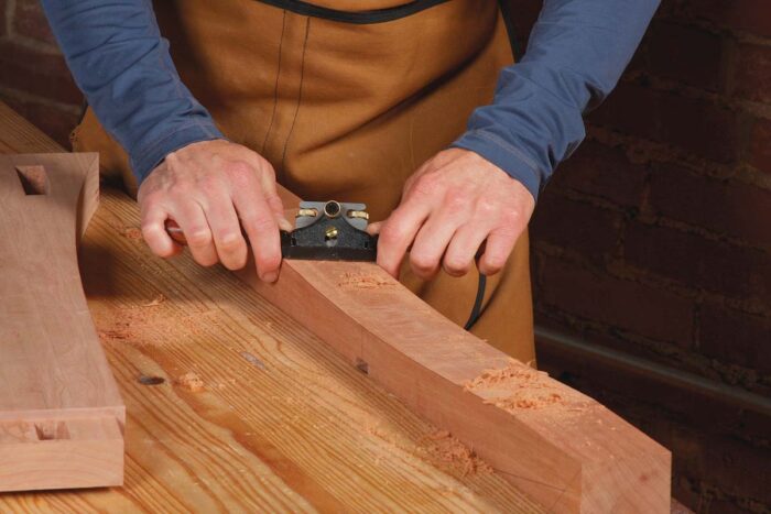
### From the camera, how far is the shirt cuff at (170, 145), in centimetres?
171.0 cm

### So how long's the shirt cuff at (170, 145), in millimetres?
90 mm

